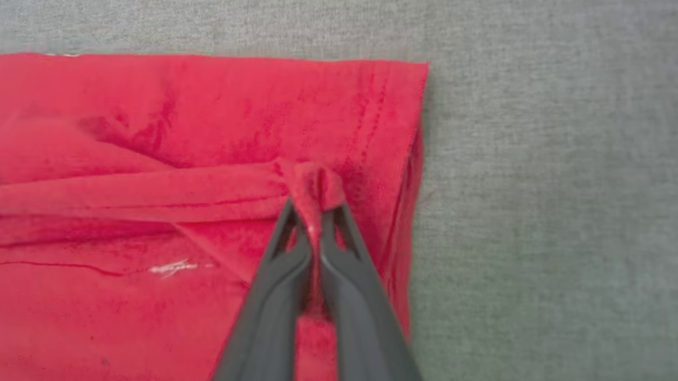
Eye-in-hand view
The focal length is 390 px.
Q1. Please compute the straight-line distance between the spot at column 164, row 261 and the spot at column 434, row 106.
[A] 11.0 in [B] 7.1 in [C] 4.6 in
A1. C

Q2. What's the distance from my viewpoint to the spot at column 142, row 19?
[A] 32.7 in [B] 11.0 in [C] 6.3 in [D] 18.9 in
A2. C

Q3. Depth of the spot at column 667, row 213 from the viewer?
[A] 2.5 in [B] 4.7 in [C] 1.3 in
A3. B

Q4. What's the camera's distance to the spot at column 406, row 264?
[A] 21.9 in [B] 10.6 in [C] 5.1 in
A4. C

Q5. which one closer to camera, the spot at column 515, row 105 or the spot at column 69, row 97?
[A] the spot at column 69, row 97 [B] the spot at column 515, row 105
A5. B

